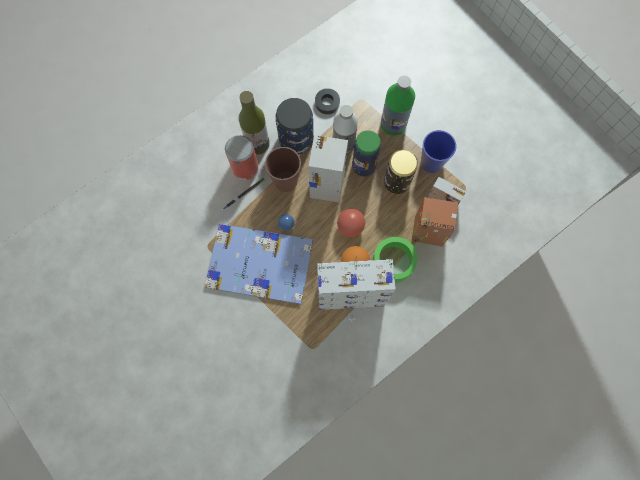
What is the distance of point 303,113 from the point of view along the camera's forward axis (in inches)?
52.15

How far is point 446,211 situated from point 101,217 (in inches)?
32.33

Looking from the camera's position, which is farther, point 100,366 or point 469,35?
point 469,35

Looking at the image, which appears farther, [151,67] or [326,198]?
[151,67]

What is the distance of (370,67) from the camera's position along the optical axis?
4.963 feet

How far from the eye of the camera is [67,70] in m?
2.399

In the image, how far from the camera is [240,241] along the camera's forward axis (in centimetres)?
137.4

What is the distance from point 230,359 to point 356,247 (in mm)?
384

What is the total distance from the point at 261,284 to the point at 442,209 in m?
0.447

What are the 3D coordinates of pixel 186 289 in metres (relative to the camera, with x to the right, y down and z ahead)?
(-0.314, 0.116, 1.354)

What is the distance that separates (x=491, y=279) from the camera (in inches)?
53.49

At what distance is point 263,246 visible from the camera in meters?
1.371

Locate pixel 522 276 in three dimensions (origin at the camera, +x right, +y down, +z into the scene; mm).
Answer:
(758, 137, 2158)

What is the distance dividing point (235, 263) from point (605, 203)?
1585mm

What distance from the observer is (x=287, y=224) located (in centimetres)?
135.8

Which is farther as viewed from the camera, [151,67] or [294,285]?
[151,67]

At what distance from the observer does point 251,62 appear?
2.407 m
